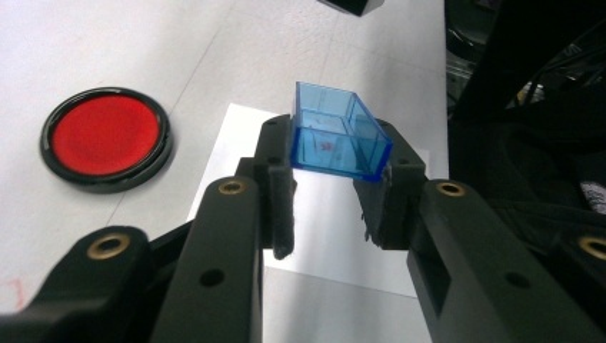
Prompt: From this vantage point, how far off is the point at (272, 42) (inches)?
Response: Approx. 10.2 in

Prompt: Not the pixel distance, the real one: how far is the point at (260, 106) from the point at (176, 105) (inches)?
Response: Approx. 2.3 in

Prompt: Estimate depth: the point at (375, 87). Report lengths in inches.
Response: Approx. 10.0 in

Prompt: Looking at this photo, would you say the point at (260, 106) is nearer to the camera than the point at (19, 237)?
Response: No

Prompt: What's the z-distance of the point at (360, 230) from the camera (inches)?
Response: Approx. 7.6 in

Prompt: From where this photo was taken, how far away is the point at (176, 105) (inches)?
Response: Approx. 8.4 in

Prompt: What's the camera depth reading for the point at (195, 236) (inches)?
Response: Approx. 2.4 in

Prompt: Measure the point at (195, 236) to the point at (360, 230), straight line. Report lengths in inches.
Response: Approx. 5.7 in

